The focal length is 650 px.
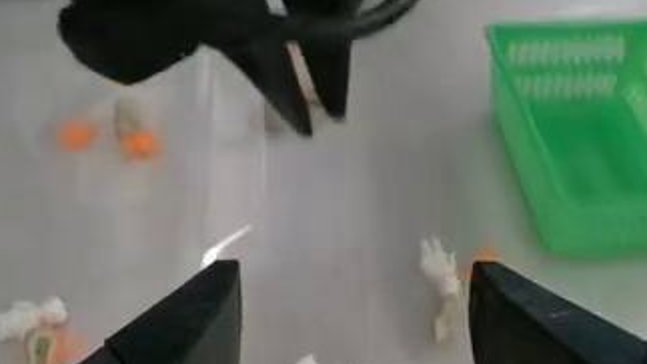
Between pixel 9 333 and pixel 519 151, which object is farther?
pixel 519 151

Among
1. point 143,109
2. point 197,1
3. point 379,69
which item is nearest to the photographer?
point 197,1

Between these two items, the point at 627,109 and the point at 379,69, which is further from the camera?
the point at 379,69

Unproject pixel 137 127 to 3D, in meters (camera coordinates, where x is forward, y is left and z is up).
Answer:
(0.422, 0.121, 0.036)

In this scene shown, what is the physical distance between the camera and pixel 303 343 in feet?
1.044

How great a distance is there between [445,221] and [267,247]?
0.336 ft

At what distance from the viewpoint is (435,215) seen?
376 mm

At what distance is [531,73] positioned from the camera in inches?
16.62

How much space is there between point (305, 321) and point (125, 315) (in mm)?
92

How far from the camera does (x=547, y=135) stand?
0.422 m

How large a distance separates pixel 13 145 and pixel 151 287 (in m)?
0.154

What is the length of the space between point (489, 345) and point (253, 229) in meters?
0.278

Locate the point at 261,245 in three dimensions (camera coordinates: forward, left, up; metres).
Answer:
(0.359, 0.034, -0.035)

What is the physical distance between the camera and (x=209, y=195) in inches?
15.16

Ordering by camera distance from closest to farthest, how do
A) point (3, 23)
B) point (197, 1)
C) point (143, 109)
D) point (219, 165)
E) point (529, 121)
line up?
point (197, 1) < point (529, 121) < point (219, 165) < point (143, 109) < point (3, 23)

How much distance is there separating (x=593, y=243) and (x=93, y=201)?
279mm

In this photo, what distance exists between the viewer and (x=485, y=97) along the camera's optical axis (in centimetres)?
45.0

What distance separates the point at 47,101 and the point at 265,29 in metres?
0.239

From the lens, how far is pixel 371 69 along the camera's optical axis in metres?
0.471

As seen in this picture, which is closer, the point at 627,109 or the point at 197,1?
the point at 197,1

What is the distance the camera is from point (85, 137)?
418mm

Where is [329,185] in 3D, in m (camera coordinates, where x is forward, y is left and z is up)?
(0.391, -0.003, -0.002)

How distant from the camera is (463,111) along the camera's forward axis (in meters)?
0.440
